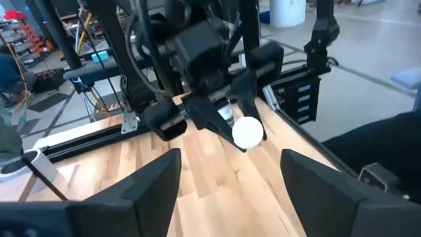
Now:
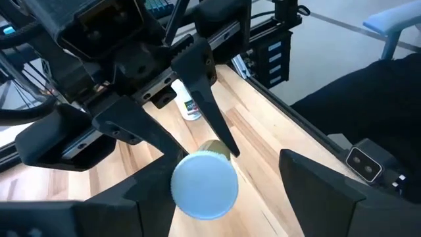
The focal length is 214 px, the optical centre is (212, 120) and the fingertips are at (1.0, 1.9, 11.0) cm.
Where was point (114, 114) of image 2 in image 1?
[198, 105]
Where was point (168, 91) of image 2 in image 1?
[224, 100]
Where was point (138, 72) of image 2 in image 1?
[213, 84]
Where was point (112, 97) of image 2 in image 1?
[197, 96]
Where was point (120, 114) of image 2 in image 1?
[202, 105]
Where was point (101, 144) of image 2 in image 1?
[179, 127]
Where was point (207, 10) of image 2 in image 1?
[258, 55]
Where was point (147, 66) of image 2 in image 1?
[218, 82]
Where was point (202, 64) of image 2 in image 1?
[250, 84]
